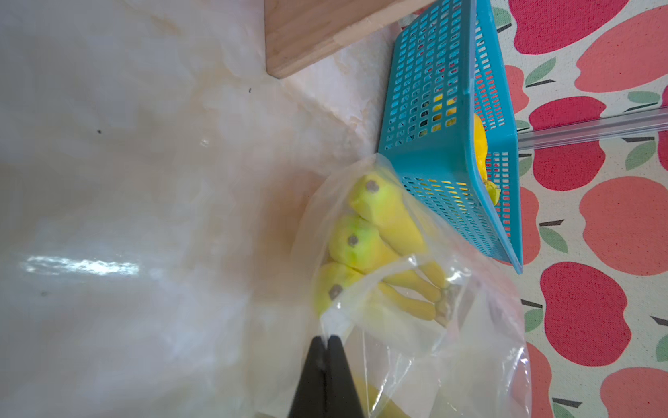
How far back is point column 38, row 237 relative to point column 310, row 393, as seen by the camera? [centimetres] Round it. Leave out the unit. 3
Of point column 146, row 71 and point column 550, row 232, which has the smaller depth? point column 146, row 71
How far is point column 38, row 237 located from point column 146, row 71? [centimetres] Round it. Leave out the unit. 8
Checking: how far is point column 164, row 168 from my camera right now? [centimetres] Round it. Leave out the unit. 13
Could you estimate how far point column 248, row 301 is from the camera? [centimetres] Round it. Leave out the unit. 17
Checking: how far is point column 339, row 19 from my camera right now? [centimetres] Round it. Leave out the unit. 15
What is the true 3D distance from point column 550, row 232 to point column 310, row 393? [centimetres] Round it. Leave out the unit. 77
